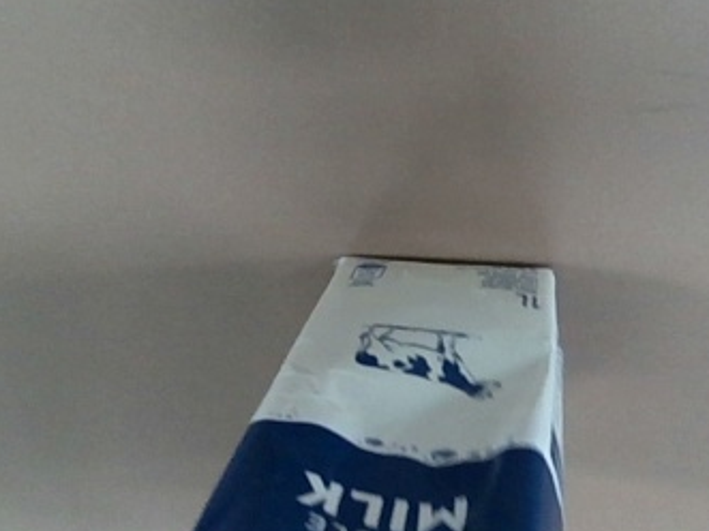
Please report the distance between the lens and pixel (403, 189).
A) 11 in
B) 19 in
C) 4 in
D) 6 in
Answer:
A)
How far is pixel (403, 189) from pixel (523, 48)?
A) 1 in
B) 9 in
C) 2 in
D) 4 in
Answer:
C)
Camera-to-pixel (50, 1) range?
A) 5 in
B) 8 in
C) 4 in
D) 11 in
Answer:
D)
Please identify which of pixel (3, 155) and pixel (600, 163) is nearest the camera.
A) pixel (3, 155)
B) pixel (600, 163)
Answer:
B)
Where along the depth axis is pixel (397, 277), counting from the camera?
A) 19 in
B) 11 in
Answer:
B)
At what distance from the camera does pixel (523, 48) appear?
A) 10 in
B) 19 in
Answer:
A)
